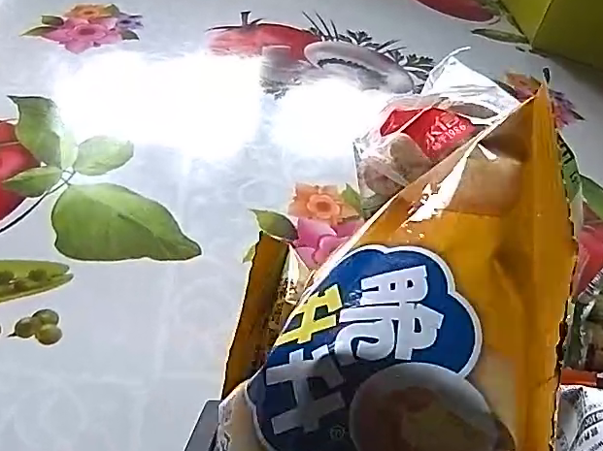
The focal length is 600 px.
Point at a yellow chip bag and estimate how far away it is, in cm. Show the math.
Pixel: (385, 448)
Edge pixels: (243, 382), (554, 411)
Size in pixels = √((554 - 243)² + (411 - 382)²) = 312 px
True size ≈ 4.4 cm
Depth = focal length · true size / size in pixels = 600 · 4.4 / 312 = 8.5 cm
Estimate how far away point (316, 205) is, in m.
0.213
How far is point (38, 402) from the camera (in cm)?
13.8
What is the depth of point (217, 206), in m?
0.201
